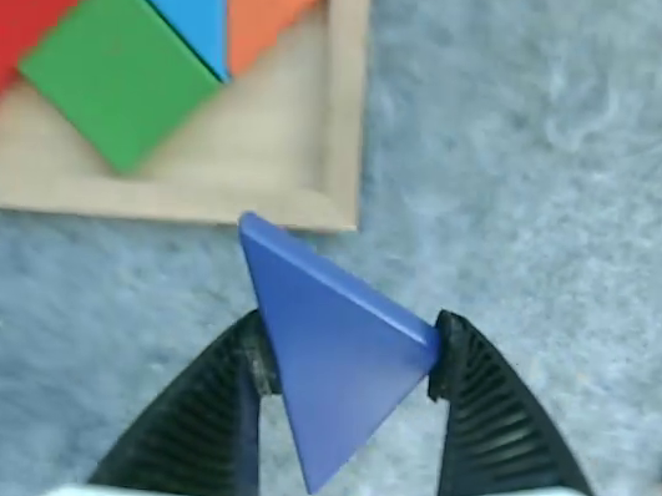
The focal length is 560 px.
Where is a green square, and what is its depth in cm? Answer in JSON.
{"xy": [114, 66], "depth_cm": 13.8}
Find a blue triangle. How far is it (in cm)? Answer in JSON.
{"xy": [352, 350], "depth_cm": 11.2}
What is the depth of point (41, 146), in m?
0.15
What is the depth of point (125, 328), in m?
0.16
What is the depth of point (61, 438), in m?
0.17
